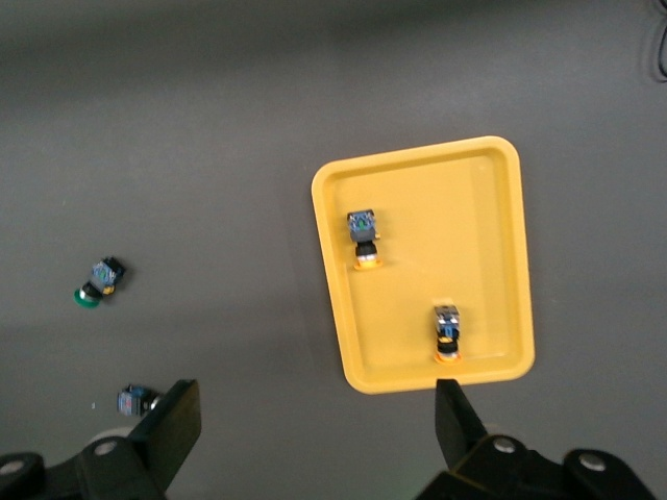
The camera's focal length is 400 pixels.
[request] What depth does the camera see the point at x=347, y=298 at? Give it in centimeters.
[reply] Roughly 57.9 centimeters.
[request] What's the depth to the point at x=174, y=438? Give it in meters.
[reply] Approximately 0.129 meters.
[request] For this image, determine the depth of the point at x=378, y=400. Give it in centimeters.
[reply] 61.8 centimeters.
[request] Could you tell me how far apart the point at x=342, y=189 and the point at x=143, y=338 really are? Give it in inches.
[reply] ~15.6 inches
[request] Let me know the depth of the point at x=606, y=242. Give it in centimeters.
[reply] The point at x=606, y=242 sits about 53.2 centimeters away.
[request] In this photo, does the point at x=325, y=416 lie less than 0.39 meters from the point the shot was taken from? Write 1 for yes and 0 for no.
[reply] 0
